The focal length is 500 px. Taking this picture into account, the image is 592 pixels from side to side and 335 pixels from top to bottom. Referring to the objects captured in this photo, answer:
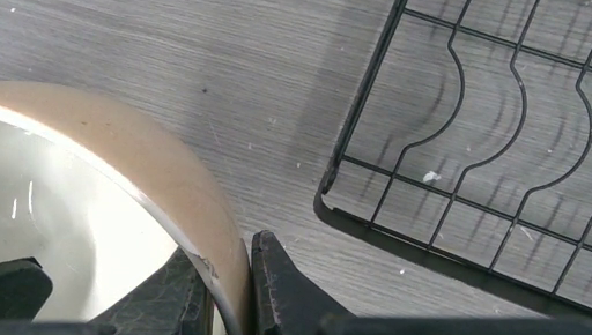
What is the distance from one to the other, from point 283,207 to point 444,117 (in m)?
0.12

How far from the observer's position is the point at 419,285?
32.5 centimetres

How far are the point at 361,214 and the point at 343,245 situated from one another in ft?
0.08

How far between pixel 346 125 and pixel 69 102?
207 millimetres

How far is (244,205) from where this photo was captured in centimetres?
33.6

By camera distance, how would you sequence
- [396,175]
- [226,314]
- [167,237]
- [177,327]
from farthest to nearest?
1. [396,175]
2. [167,237]
3. [226,314]
4. [177,327]

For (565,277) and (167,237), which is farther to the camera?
(565,277)

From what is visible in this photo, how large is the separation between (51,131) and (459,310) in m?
0.30

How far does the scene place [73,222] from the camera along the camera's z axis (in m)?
0.15

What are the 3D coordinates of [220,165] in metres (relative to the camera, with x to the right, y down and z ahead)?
(-0.052, -0.001, 0.337)

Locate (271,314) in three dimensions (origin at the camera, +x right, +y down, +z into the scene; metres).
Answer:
(-0.004, 0.025, 0.083)

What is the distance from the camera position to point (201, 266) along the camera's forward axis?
0.296ft

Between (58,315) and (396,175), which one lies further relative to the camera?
(396,175)

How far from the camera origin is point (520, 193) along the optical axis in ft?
1.03

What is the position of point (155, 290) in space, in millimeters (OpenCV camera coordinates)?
(-27, 23, 92)

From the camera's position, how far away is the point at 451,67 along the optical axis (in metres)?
0.31

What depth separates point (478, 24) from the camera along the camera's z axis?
1.016ft

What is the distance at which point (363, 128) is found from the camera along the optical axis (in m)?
0.32

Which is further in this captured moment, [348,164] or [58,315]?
[348,164]

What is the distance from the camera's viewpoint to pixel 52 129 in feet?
0.27

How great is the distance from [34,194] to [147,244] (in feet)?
0.13

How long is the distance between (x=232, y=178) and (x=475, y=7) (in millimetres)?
182

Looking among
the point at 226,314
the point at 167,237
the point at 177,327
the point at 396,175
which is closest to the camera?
the point at 177,327
